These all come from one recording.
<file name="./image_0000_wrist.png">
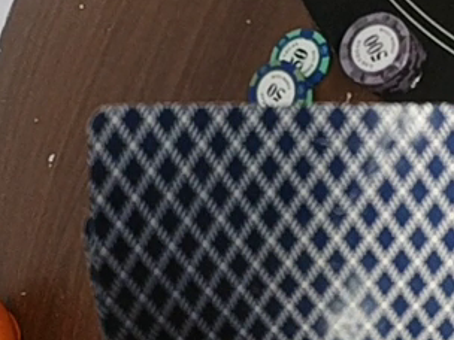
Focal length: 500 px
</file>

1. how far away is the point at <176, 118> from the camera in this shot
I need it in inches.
2.3
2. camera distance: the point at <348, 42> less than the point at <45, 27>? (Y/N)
Y
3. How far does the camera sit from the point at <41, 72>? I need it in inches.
18.0
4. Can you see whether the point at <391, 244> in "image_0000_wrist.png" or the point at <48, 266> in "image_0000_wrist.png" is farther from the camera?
point at <48, 266> in "image_0000_wrist.png"
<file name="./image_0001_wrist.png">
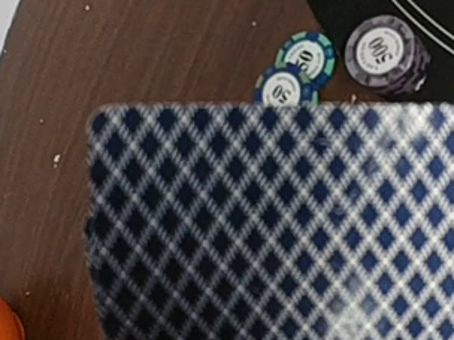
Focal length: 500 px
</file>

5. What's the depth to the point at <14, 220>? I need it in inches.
18.2
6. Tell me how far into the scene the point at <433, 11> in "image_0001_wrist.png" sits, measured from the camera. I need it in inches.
10.1
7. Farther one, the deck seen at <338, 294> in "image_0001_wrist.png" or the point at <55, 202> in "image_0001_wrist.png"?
point at <55, 202> in "image_0001_wrist.png"
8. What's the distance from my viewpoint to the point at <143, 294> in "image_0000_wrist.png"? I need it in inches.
2.5
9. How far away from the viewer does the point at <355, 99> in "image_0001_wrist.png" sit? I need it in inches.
11.0
